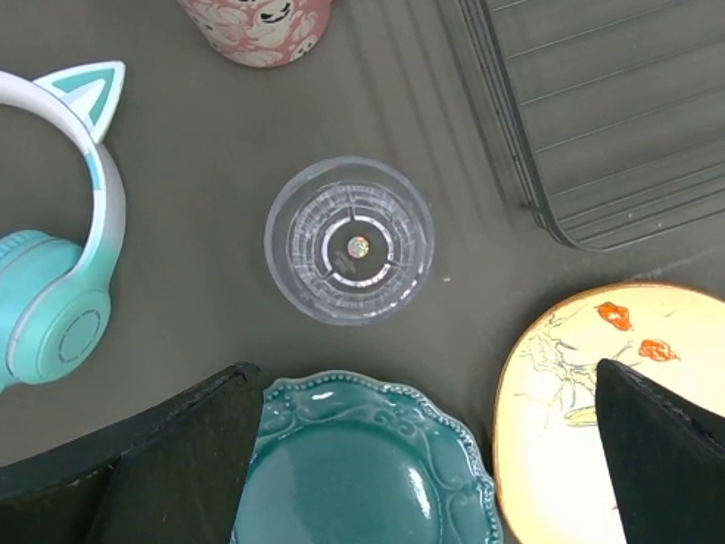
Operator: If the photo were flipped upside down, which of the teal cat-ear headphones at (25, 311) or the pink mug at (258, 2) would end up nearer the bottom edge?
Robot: the pink mug
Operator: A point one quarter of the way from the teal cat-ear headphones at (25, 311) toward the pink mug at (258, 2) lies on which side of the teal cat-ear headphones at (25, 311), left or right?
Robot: right
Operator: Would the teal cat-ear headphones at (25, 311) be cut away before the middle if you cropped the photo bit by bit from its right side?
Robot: no
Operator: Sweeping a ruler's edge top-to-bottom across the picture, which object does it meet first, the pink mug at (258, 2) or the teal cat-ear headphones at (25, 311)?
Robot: the pink mug
